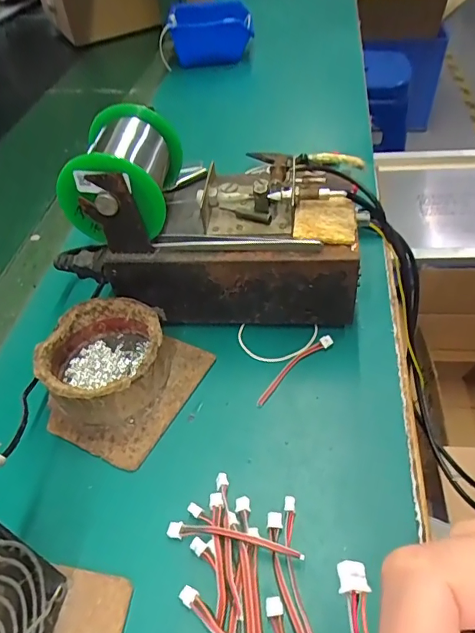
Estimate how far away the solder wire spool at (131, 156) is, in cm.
33.4
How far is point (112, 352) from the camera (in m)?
0.309
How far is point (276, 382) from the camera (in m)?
0.330
